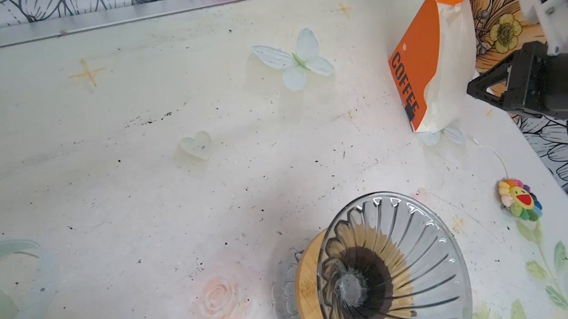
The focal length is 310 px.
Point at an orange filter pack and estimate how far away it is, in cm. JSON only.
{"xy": [431, 64], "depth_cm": 40.5}
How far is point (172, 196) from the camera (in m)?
0.322
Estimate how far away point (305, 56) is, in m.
0.449
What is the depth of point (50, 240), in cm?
27.4
